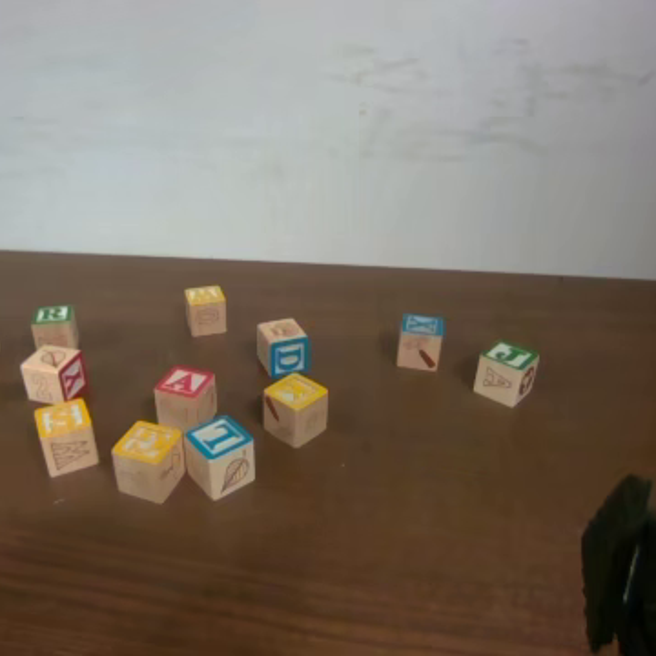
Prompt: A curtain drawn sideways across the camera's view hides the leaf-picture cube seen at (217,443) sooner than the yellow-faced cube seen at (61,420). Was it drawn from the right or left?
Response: right

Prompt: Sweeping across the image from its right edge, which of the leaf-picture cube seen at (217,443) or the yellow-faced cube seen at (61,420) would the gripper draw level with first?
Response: the leaf-picture cube

